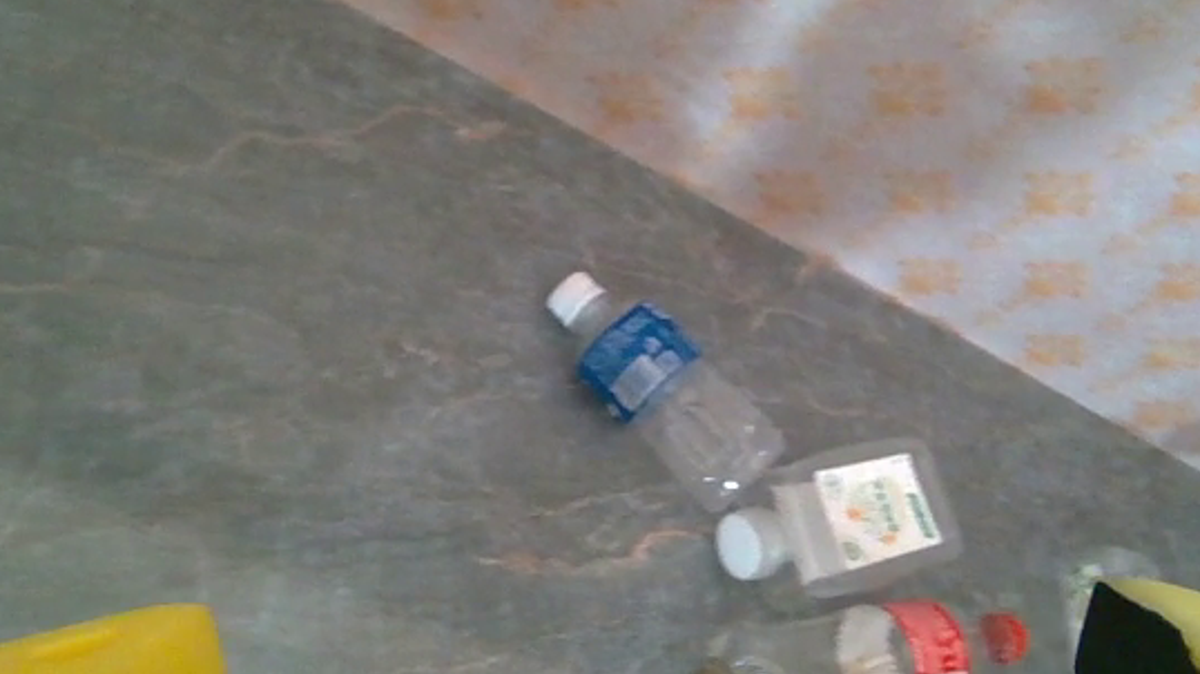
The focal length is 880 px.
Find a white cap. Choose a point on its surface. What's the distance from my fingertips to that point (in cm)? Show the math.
Where the fingertips would meet: at (647, 626), depth ≈ 9.4 cm
White cap: at (752, 550), depth ≈ 50.0 cm
Ahead = object depth - fingertip depth = 50.0 - 9.4 = 40.6 cm
Right of the fingertips ≈ 6.5 cm
Down from the fingertips ≈ 10.7 cm
Total distance = √(ahead² + right² + down²) = √(40.6² + 6.5² + 10.7²) = 42.5 cm
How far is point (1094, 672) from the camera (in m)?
0.089
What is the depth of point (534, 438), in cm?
50.7
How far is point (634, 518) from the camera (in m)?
0.516
